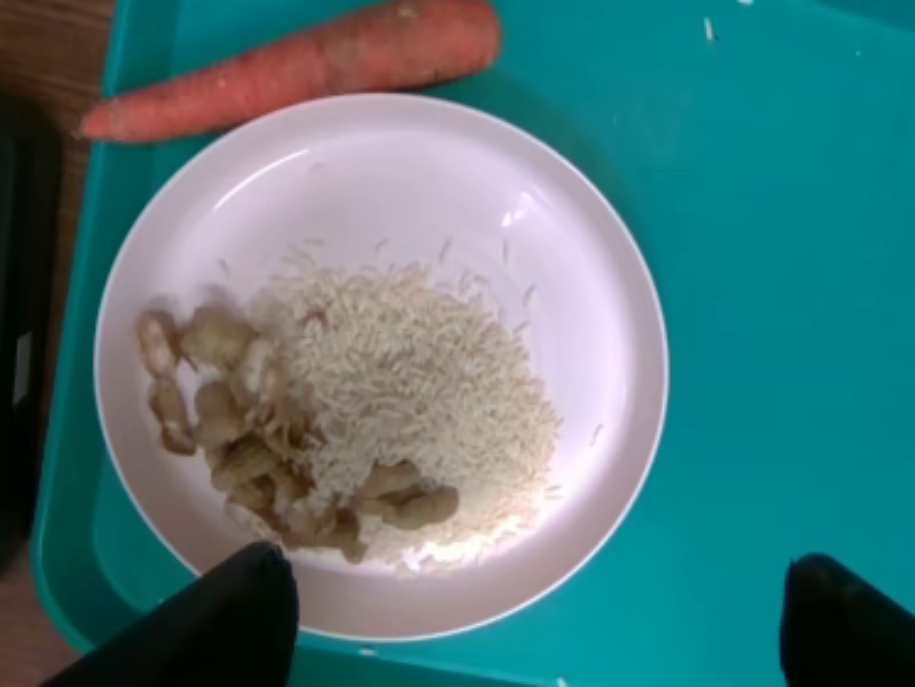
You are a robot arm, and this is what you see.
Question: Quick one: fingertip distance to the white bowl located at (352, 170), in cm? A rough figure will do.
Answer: 19

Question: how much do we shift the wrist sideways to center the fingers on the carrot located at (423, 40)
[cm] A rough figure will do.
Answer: left 3

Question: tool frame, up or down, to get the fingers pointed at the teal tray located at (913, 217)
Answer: down

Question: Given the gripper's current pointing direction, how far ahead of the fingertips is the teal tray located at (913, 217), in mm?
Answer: 203

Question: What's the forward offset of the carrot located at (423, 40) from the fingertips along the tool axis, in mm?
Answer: 175

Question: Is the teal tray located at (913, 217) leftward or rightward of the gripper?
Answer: right

